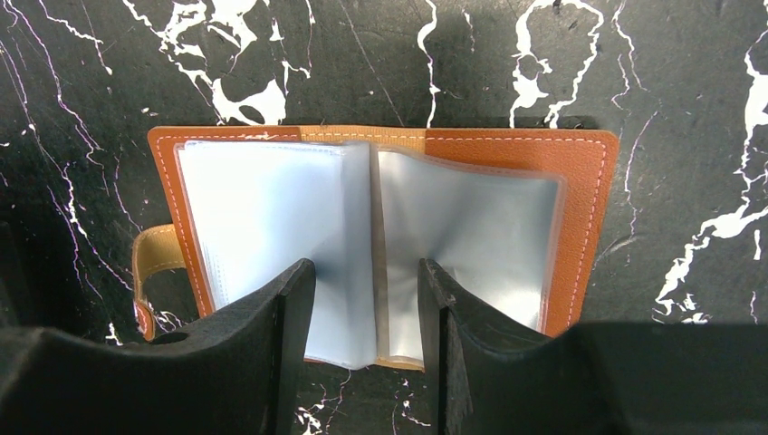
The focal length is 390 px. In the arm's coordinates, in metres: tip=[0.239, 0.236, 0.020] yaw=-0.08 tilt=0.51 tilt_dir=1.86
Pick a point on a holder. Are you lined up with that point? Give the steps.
Holder: at (580, 181)
Spot straight below the gripper: (364, 268)
Gap right in the image ≈ 0.072 m
Gap up in the image ≈ 0.036 m
Image right, in the arm's axes = (cos(yaw), sin(yaw)) = (cos(-0.08), sin(-0.08)) = (0.997, -0.080)
Image up, in the arm's axes = (-sin(yaw), cos(yaw)) = (0.080, 0.997)
Move = gap right × image right + gap up × image up = 0.072 × (0.997, -0.080) + 0.036 × (0.080, 0.997) = (0.075, 0.030) m
Goal = tip + move = (0.239, 0.236) + (0.075, 0.030) = (0.314, 0.266) m
Distance to move = √(0.075² + 0.030²) = 0.081 m
Lined up (within 0.02 m)? 0.081 ≥ 0.02, so no
